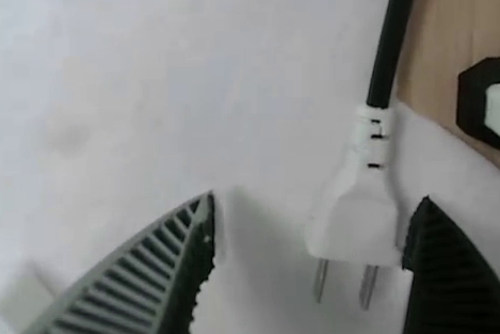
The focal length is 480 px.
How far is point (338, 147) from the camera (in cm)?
12.4
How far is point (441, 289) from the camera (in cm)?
9.4
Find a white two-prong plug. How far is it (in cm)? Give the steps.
Pixel: (353, 220)
Endpoints: (313, 209), (396, 206)
Size in pixels = √((396 - 313)² + (209 - 206)²) = 83 px
Real size ≈ 2.1 cm
Distance from the camera = focal length · real size / size in pixels = 480 · 2.1 / 83 = 12.1 cm
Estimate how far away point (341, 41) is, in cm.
11.4
